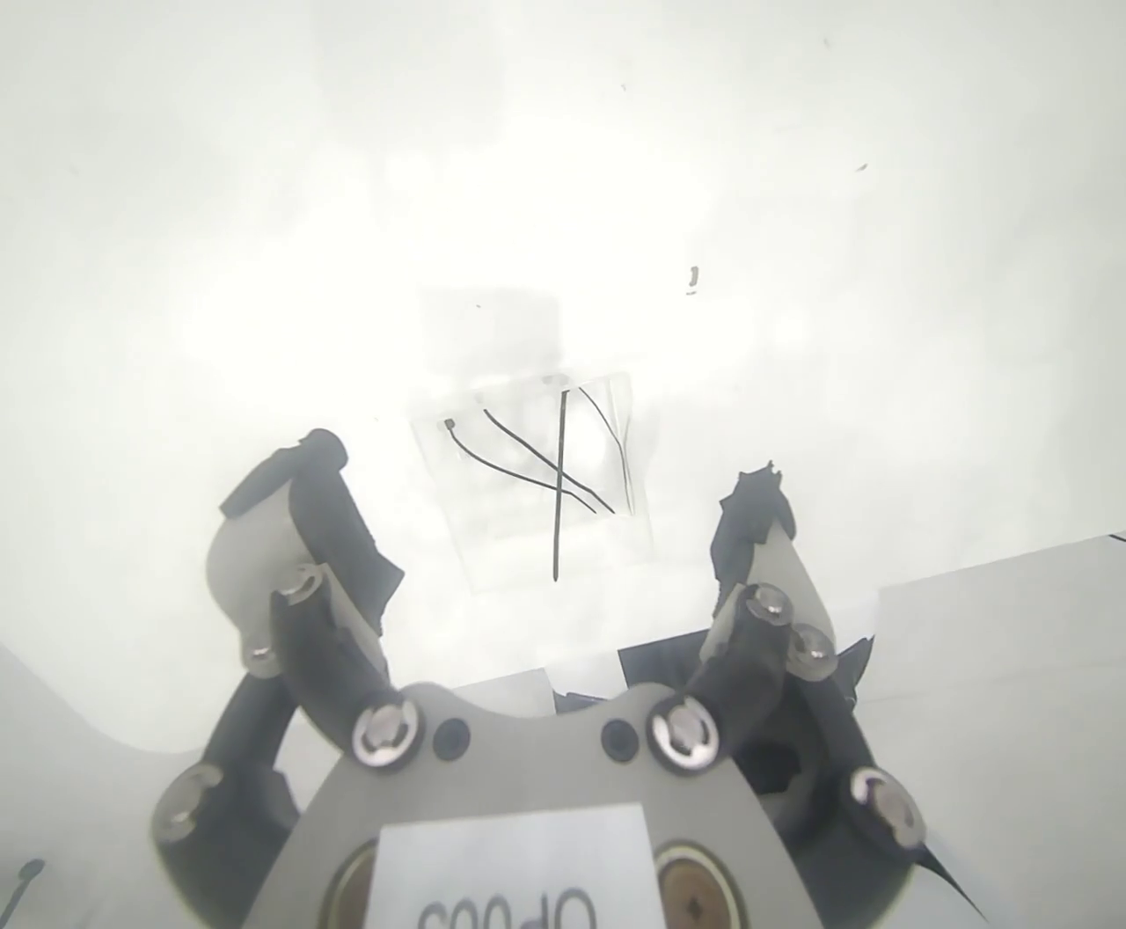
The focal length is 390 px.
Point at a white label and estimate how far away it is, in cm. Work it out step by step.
Location: (565, 869)
Endpoints: (376, 866), (653, 866)
Apparent size = 653 − 376 = 277 px
Actual size ≈ 3.3 cm
Depth = focal length × actual size ÷ apparent size = 390 × 3.3 ÷ 277 = 4.6 cm
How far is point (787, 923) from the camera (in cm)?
4.5
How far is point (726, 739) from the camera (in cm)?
6.1
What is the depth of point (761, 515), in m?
0.10
